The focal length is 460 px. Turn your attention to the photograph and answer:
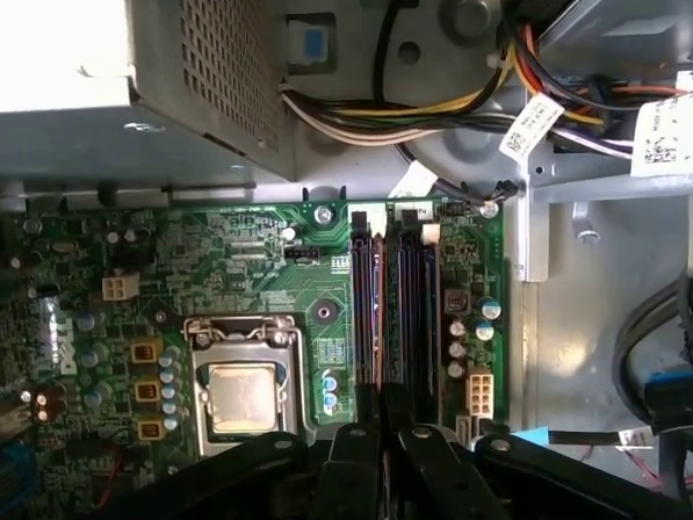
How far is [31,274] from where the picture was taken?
20.8 cm

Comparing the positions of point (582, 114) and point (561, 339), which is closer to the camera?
point (582, 114)

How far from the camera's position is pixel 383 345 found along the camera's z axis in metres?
0.197

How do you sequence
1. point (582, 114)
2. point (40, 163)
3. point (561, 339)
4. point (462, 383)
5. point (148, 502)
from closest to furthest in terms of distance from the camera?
point (148, 502), point (40, 163), point (582, 114), point (462, 383), point (561, 339)

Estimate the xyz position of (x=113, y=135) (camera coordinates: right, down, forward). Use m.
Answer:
(-0.040, -0.022, 0.078)

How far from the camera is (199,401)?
0.207 meters

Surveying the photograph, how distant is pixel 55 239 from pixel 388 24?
179mm

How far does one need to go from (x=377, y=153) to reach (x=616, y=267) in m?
0.126

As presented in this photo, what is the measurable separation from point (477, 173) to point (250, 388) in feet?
0.464

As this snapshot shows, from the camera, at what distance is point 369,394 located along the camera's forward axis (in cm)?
14.9

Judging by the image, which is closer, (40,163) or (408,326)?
(40,163)

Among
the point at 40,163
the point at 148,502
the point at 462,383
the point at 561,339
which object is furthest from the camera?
the point at 561,339

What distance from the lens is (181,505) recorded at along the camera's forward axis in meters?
0.081

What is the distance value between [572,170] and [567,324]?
0.074 meters

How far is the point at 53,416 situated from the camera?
0.214m

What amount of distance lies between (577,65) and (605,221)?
0.258 ft

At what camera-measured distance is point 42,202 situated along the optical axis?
0.683 feet

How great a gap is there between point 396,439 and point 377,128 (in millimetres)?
128

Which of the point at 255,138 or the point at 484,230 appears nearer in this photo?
the point at 255,138

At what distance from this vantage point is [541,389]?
0.225 metres

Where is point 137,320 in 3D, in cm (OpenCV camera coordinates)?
(-9.6, 2.8, 20.9)

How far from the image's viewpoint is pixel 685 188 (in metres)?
0.102

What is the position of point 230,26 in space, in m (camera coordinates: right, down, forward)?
(-0.028, -0.056, 0.109)
